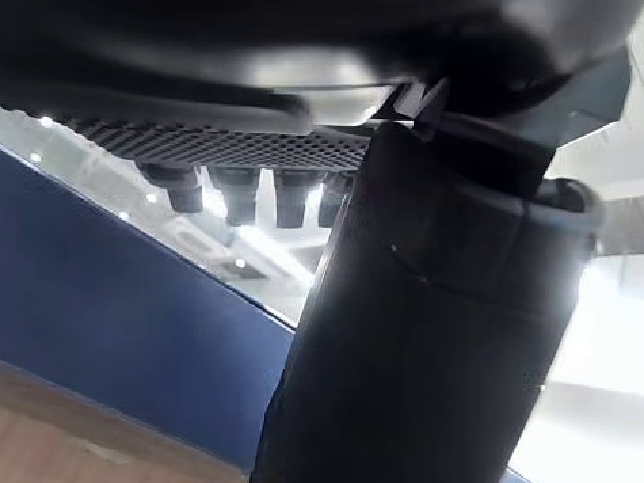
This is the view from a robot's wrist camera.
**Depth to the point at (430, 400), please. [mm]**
49

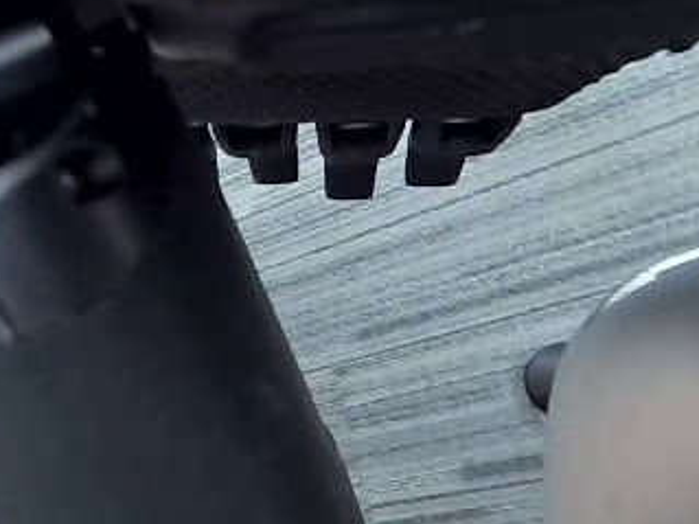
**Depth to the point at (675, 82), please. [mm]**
615

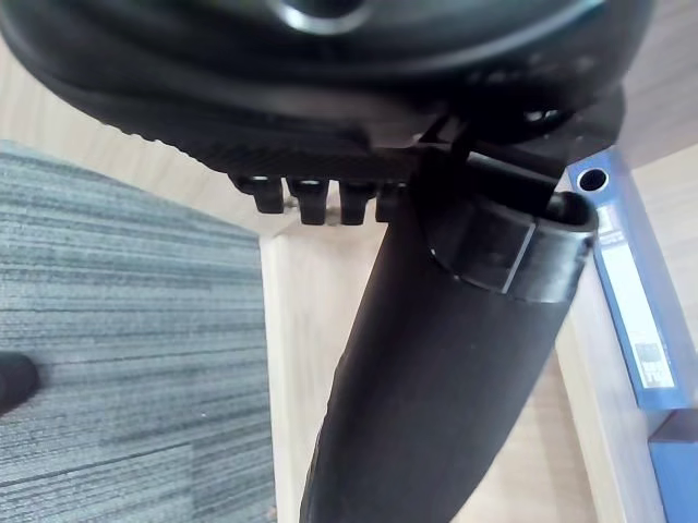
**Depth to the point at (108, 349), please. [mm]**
429

